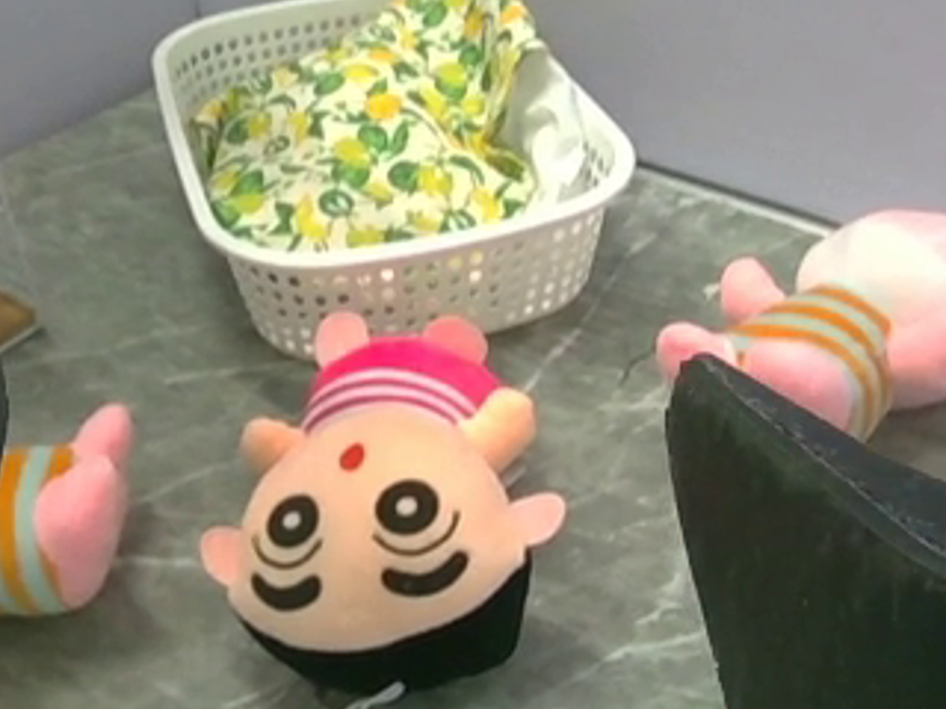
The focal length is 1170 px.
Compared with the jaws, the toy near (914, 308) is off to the right.
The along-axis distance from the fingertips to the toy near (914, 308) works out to 22.6 cm.
